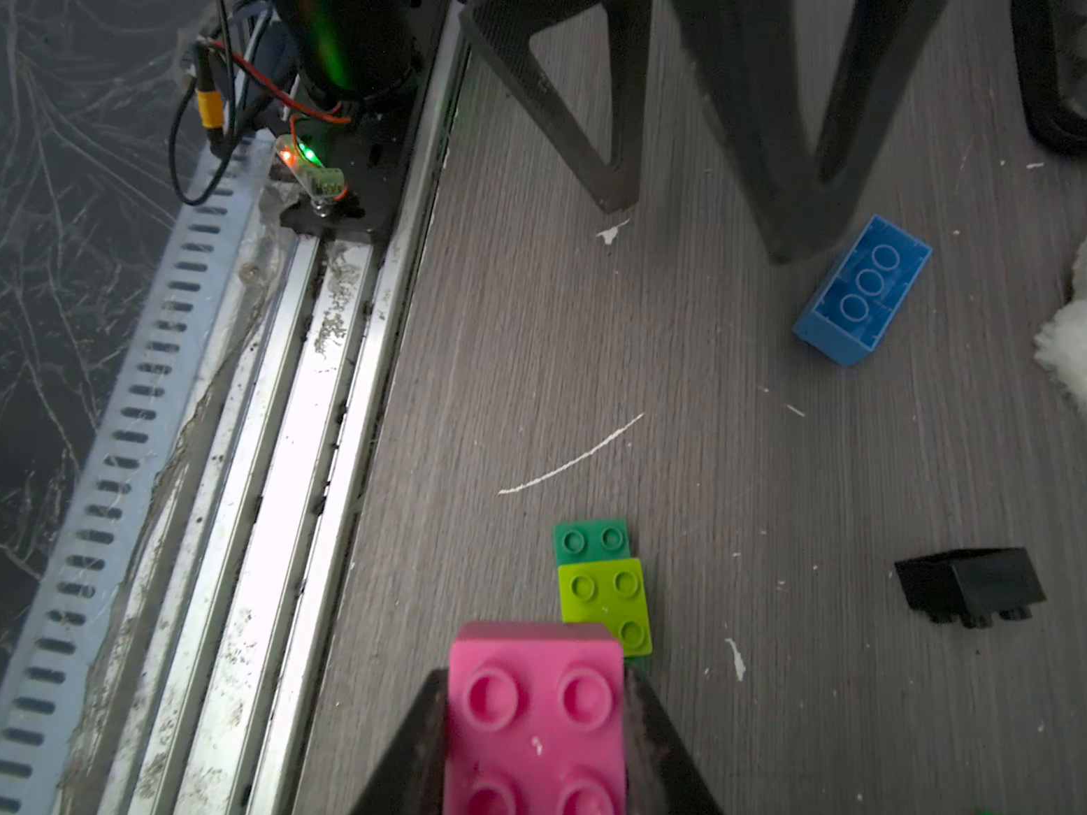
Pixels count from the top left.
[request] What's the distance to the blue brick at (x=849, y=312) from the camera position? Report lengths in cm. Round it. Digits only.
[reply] 23
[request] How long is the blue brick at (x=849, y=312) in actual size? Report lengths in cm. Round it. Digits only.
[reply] 7
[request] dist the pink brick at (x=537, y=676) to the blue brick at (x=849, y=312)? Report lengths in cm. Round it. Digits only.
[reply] 23
